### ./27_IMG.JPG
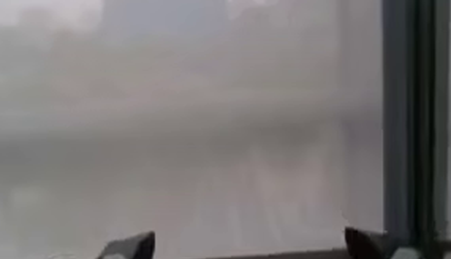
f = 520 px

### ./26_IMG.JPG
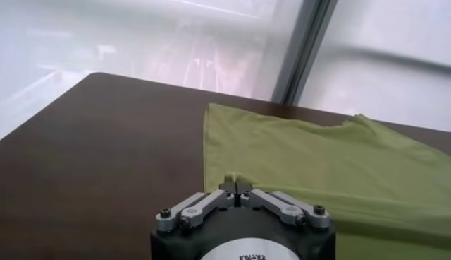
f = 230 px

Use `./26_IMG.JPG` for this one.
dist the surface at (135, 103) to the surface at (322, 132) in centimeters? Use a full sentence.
From the surface at (135, 103) to the surface at (322, 132) it is 44.0 centimetres.

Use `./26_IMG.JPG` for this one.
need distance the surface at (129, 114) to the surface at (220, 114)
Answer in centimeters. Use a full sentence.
The vector from the surface at (129, 114) to the surface at (220, 114) has a length of 19.5 centimetres.

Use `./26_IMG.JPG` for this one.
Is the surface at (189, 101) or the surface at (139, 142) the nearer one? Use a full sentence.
Comparing the surface at (189, 101) with the surface at (139, 142), the nearer to the camera is the surface at (139, 142).

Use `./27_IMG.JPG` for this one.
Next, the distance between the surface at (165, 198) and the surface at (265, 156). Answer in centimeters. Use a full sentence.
The distance from the surface at (165, 198) to the surface at (265, 156) is 14.6 centimetres.

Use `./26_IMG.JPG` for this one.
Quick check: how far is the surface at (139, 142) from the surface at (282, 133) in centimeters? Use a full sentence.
In the real scene, the surface at (139, 142) and the surface at (282, 133) are separated by 30.1 centimetres, point to point.

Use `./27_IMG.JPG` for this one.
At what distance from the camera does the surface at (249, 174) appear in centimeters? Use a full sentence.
The camera sees the surface at (249, 174) at a depth of 70.6 centimetres.

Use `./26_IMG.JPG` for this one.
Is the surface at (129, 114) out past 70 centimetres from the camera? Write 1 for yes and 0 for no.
0

